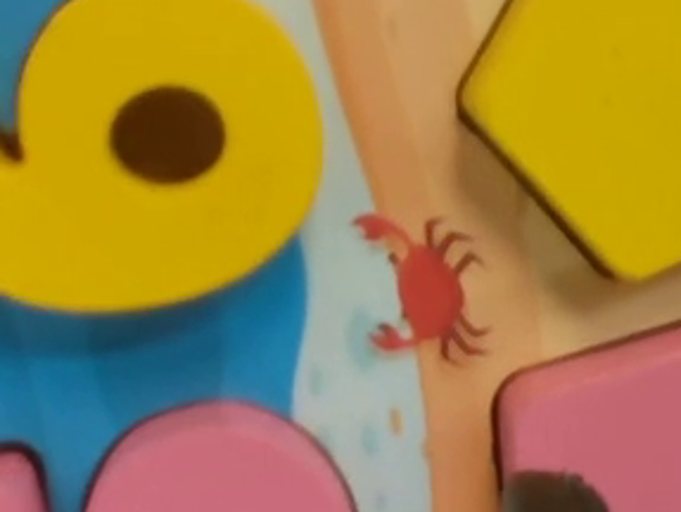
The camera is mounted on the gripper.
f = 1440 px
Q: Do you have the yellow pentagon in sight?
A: Yes.
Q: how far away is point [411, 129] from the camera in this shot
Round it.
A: It's roughly 0.13 m from the lens.
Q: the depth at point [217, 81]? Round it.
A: That's 0.12 m.
